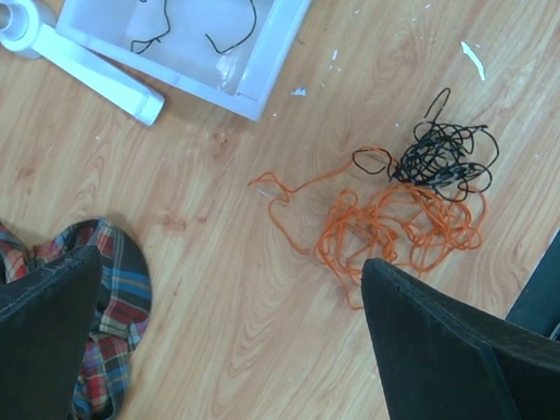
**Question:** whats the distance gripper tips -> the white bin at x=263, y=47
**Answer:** approximately 10.3 in

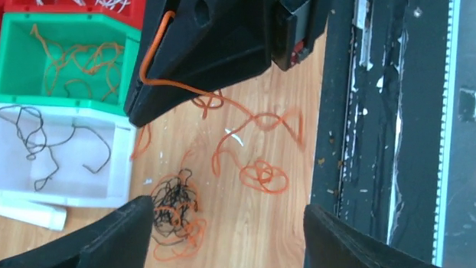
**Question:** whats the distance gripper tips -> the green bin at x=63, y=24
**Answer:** approximately 16.0 in

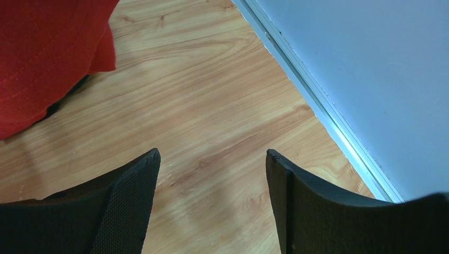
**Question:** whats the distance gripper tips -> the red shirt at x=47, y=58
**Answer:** approximately 3.9 in

